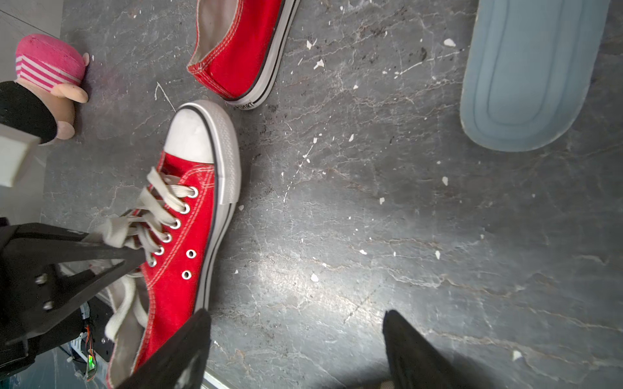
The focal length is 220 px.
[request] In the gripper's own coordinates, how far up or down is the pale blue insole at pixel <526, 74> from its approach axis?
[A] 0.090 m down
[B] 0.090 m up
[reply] B
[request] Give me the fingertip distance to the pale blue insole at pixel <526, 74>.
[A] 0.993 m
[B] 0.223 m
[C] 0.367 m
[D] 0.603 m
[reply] B
